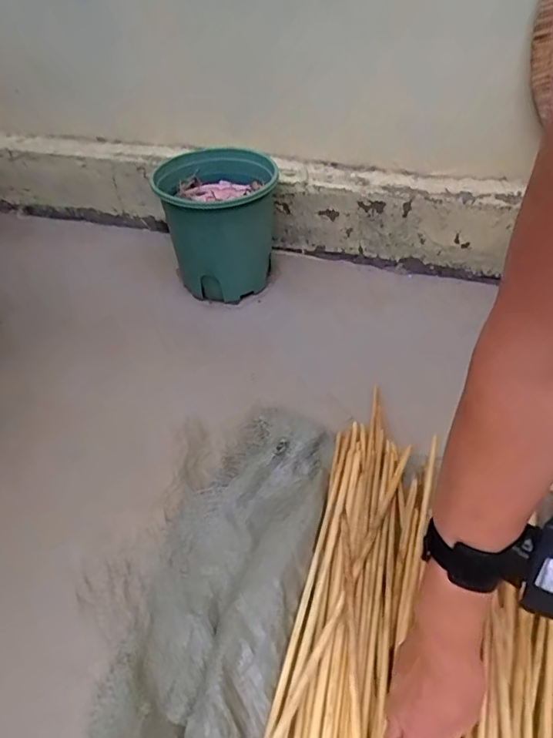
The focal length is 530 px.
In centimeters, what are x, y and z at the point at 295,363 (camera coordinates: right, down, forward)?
(4.0, -1.1, 111.4)

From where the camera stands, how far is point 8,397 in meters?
0.90

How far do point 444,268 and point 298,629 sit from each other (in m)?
0.75

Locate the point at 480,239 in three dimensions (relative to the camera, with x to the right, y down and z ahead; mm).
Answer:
(383, -243, 992)

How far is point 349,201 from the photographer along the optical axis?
40.65 inches

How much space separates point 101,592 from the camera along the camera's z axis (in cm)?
61.8

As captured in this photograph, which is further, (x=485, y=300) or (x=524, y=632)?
(x=485, y=300)

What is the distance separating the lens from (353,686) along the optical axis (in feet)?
1.68

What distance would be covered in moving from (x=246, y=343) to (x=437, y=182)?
0.47 meters

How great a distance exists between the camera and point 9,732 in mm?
585

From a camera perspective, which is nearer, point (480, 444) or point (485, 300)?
point (480, 444)

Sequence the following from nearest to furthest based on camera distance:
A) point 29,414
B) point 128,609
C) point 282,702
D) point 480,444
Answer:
1. point 480,444
2. point 282,702
3. point 128,609
4. point 29,414

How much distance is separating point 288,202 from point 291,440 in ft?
1.82

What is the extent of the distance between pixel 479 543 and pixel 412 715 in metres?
0.17

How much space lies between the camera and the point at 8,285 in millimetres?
1312

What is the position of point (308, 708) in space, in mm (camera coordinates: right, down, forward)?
(31, 328, 512)

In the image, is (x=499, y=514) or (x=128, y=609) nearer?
(x=499, y=514)

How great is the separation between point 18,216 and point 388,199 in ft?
2.97

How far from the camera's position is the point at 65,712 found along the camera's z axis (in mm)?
584

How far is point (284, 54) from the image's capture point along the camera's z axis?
1.04m

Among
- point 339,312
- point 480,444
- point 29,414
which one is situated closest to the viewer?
point 480,444

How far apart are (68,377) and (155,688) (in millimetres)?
571

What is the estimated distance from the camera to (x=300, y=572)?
1.945 feet
